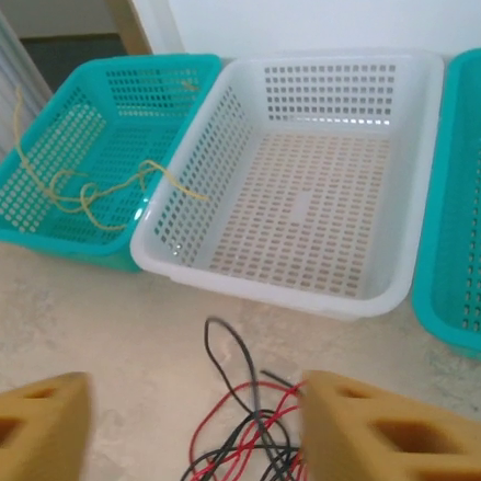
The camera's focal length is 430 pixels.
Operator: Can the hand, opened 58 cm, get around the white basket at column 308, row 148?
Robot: yes
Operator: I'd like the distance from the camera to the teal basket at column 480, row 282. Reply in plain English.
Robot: Roughly 42.4 cm from the viewpoint.
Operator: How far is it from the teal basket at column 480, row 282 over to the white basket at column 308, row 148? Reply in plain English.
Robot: 26.6 cm
